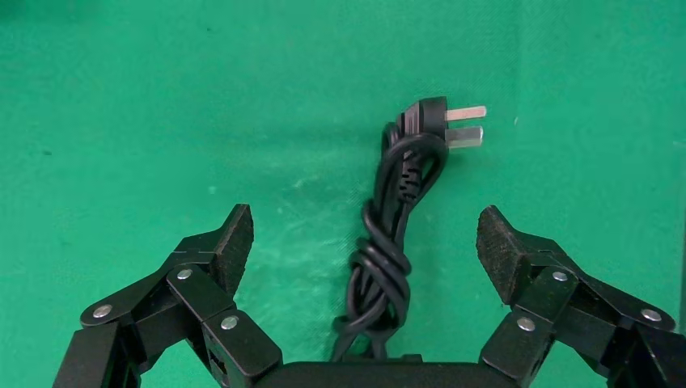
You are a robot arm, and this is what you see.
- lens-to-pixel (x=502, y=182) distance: 221 millimeters.
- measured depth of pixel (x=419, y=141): 194 millimeters.
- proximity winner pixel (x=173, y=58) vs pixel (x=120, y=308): Pixel (x=120, y=308).
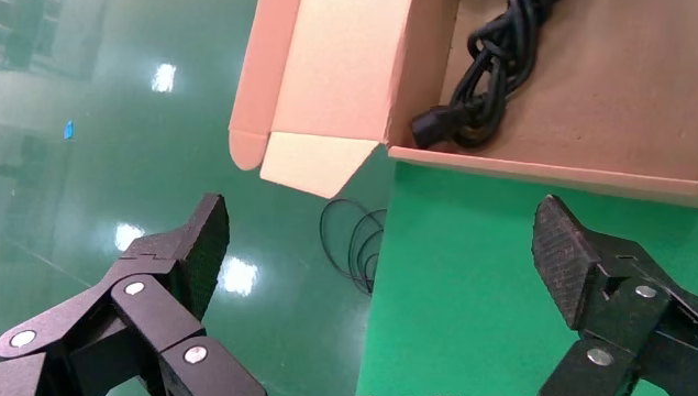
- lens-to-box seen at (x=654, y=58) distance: 266 millimeters.
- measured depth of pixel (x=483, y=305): 314 millimeters.
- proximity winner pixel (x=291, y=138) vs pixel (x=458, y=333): Pixel (x=458, y=333).
